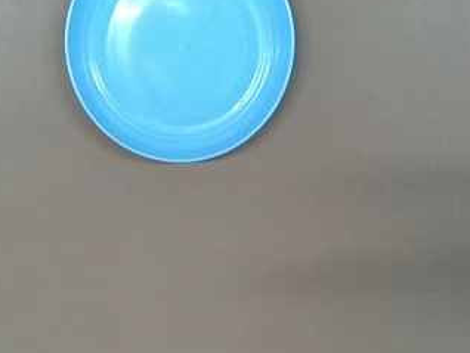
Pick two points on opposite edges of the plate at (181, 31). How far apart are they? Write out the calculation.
Real size ≈ 19.9 cm
Opposite edges: (65, 41), (294, 41)
Apparent size = 294 − 65 = 229 px
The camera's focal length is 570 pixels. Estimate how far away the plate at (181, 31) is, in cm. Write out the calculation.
Distance = focal length × real size / apparent size = 570 × 19.9 / 229 = 49.5 cm
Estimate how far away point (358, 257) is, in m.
0.571
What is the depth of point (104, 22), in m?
0.503
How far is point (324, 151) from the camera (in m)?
0.539
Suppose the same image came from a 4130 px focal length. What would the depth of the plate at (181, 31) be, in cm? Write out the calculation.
Distance = focal length × real size / apparent size = 4130 × 19.9 / 229 = 358.9 cm
